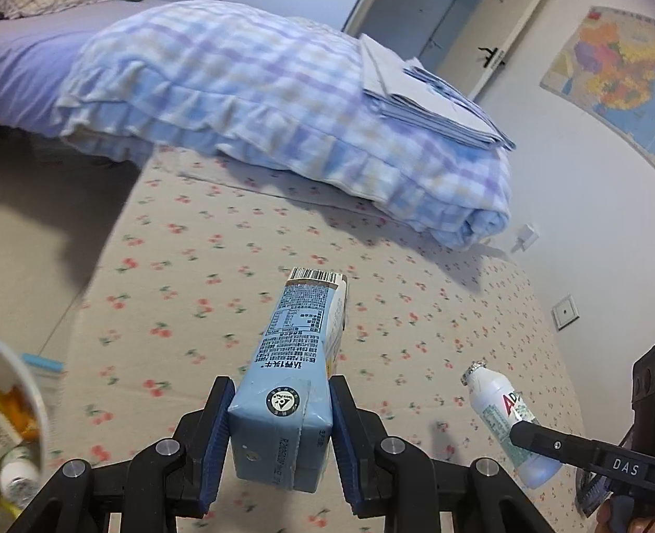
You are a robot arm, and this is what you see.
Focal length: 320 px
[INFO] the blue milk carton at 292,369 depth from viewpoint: 11 cm.
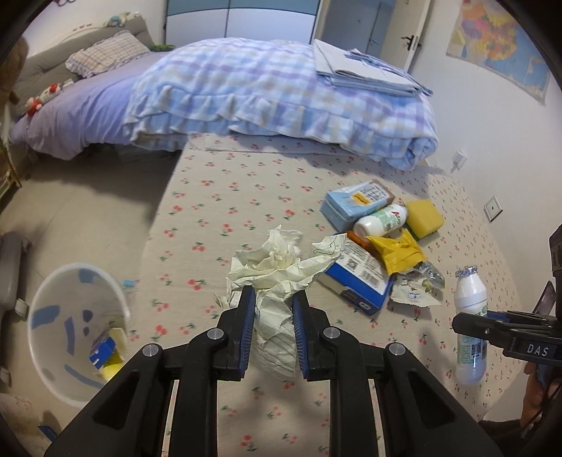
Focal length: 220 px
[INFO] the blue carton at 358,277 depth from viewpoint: 22 cm.
